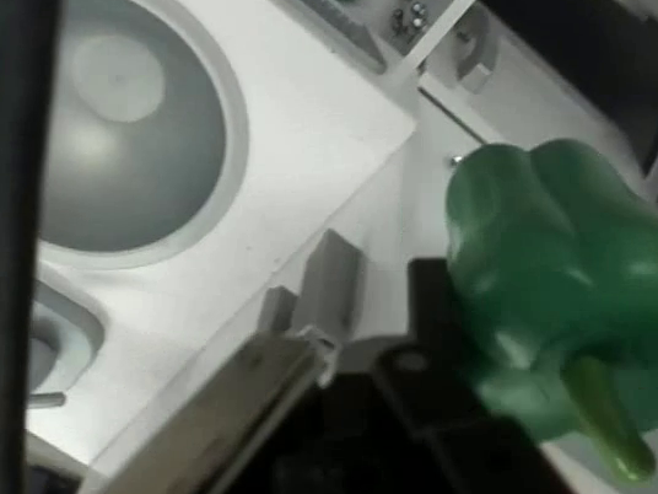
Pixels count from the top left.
1. Can you see whether the dark green toy pepper at column 564, row 241 or the surface at column 319, row 310 is farther from the camera?
A) the dark green toy pepper at column 564, row 241 B) the surface at column 319, row 310
B)
2. How far away from the viewer does the surface at column 263, row 270 sit?
A) 33.1 cm B) 47.7 cm C) 99.4 cm D) 68.9 cm
B)
3. Find the distance between the surface at column 296, row 157 and the camera.
A) 30.7 cm B) 63.6 cm C) 44.2 cm D) 21.4 cm
C)
4. How far is the surface at column 566, row 288 from where the picture was taken?
A) 75.8 cm B) 25.1 cm C) 43.6 cm D) 14.4 cm
D)
5. Tell me which of the surface at column 317, row 177 and the surface at column 532, row 490 sits nearer to the lens.
A) the surface at column 532, row 490 B) the surface at column 317, row 177
A)
6. Could you estimate how far the surface at column 378, row 355 is from the camera?
A) 21.9 cm B) 12.8 cm
B)
